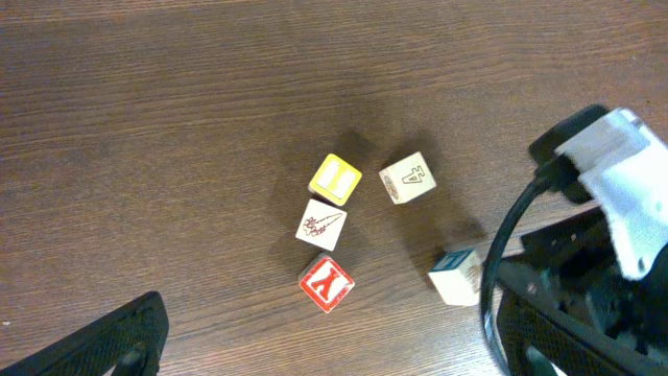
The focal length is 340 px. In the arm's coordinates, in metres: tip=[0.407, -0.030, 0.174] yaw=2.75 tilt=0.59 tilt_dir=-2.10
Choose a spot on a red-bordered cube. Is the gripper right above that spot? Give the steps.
Red-bordered cube: at (326, 282)
Going straight down, the gripper lands at: (314, 260)
Gap right in the image ≈ 0.008 m
Gap up in the image ≈ -0.015 m
Image right, in the arm's axes = (cos(yaw), sin(yaw)) = (cos(2.75), sin(2.75)) = (-0.924, 0.382)
Image up, in the arm's axes = (-sin(yaw), cos(yaw)) = (-0.382, -0.924)
Move = gap right · image right + gap up · image up = 0.008 · (-0.924, 0.382) + (-0.015) · (-0.382, -0.924) = (-0.002, 0.017) m
Goal = tip + move = (0.407, -0.030) + (-0.002, 0.017) = (0.405, -0.013) m
Distance to move = √((-0.002)² + 0.017²) = 0.017 m
Lined up (within 0.02 m)? 0.017 < 0.02, so yes
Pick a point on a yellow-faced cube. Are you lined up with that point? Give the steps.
Yellow-faced cube: at (335, 181)
Going straight down, the gripper lands at: (314, 260)
Gap right in the image ≈ 0.015 m
Gap up in the image ≈ 0.059 m
Image right, in the arm's axes = (cos(yaw), sin(yaw)) = (cos(2.75), sin(2.75)) = (-0.924, 0.382)
Image up, in the arm's axes = (-sin(yaw), cos(yaw)) = (-0.382, -0.924)
Move = gap right · image right + gap up · image up = 0.015 · (-0.924, 0.382) + 0.059 · (-0.382, -0.924) = (-0.036, -0.049) m
Goal = tip + move = (0.407, -0.030) + (-0.036, -0.049) = (0.371, -0.079) m
Distance to move = √((-0.036)² + (-0.049)²) = 0.061 m
Lined up (within 0.02 m)? 0.061 ≥ 0.02, so no
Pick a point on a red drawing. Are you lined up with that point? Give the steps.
Red drawing: at (311, 230)
Going straight down, the gripper lands at: (314, 260)
Gap right in the image ≈ -0.003 m
Gap up in the image ≈ 0.023 m
Image right, in the arm's axes = (cos(yaw), sin(yaw)) = (cos(2.75), sin(2.75)) = (-0.924, 0.382)
Image up, in the arm's axes = (-sin(yaw), cos(yaw)) = (-0.382, -0.924)
Move = gap right · image right + gap up · image up = -0.003 · (-0.924, 0.382) + 0.023 · (-0.382, -0.924) = (-0.006, -0.022) m
Goal = tip + move = (0.407, -0.030) + (-0.006, -0.022) = (0.401, -0.052) m
Distance to move = √((-0.006)² + (-0.022)²) = 0.023 m
Lined up (within 0.02 m)? 0.023 ≥ 0.02, so no
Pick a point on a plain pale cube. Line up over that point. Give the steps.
Plain pale cube: at (407, 178)
Going straight down, the gripper lands at: (314, 260)
Gap right in the image ≈ 0.070 m
Gap up in the image ≈ 0.064 m
Image right, in the arm's axes = (cos(yaw), sin(yaw)) = (cos(2.75), sin(2.75)) = (-0.924, 0.382)
Image up, in the arm's axes = (-sin(yaw), cos(yaw)) = (-0.382, -0.924)
Move = gap right · image right + gap up · image up = 0.070 · (-0.924, 0.382) + 0.064 · (-0.382, -0.924) = (-0.089, -0.032) m
Goal = tip + move = (0.407, -0.030) + (-0.089, -0.032) = (0.318, -0.062) m
Distance to move = √((-0.089)² + (-0.032)²) = 0.095 m
Already lined up (within 0.02 m)? 0.095 ≥ 0.02, so no
